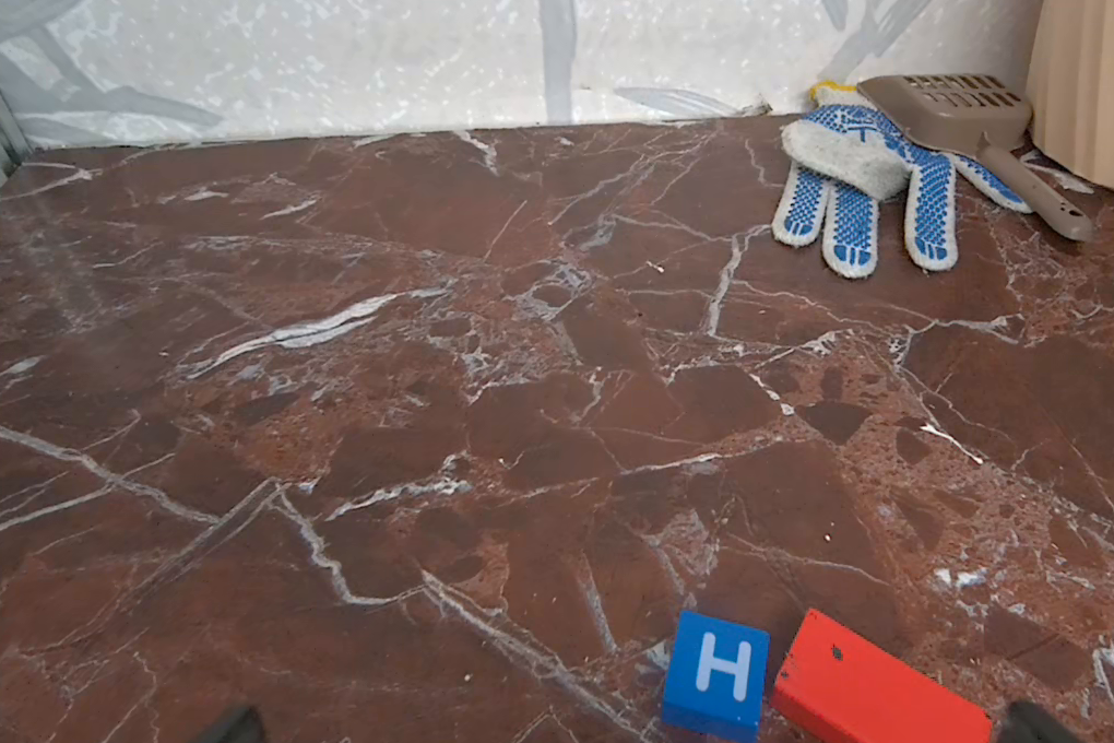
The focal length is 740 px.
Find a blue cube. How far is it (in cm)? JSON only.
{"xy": [722, 653], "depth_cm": 23.6}
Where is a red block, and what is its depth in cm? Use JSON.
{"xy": [883, 714], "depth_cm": 22.4}
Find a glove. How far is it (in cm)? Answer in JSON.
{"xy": [853, 153], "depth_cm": 44.2}
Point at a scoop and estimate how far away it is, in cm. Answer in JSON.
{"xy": [955, 113], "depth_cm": 47.2}
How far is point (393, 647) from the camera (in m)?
0.253
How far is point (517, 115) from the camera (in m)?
0.555
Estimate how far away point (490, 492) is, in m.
0.298
